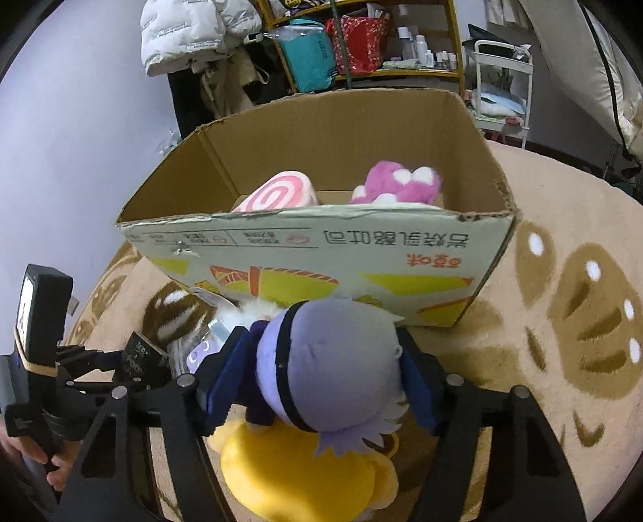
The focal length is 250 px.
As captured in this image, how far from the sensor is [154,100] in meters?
0.786

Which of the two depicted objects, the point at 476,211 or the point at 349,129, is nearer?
the point at 476,211

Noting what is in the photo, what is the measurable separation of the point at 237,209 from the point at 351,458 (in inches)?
7.46

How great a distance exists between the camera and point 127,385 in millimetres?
162

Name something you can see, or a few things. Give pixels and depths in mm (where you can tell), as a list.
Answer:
- yellow plush (297,474): 93 mm
- open cardboard box (322,249): 105 mm
- pink swirl plush (277,195): 188 mm
- plush doll (334,357): 87 mm
- white cart (502,80)
- magenta plush (402,183): 166 mm

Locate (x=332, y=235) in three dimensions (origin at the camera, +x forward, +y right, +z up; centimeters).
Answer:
(9.5, 0.5, 1.2)

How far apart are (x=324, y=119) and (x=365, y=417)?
0.698ft

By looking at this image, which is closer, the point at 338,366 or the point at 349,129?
the point at 338,366

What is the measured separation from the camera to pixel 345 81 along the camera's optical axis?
0.770 metres

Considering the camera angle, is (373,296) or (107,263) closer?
(373,296)

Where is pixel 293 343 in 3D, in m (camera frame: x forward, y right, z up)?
(0.090, -0.010, -0.029)

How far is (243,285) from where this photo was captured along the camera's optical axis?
163mm

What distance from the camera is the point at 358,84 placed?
0.779 m

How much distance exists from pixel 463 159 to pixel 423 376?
5.34 inches

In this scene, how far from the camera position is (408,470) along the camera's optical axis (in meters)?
0.107

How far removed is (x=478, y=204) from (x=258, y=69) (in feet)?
3.815

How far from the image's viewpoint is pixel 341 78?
75.0cm

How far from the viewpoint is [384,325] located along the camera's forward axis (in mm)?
102
